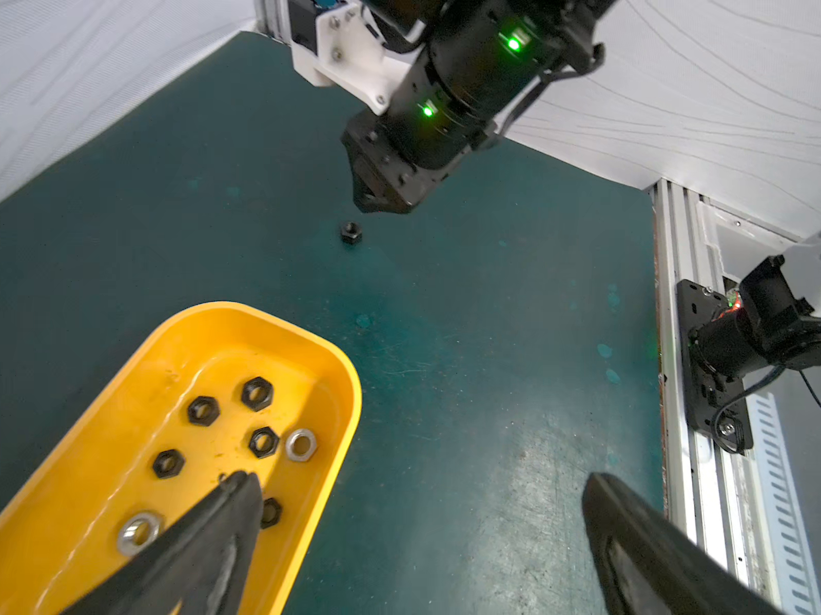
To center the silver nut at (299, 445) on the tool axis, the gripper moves 10.3 cm to the left and 14.7 cm down.
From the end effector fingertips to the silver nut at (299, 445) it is 23.1 cm.
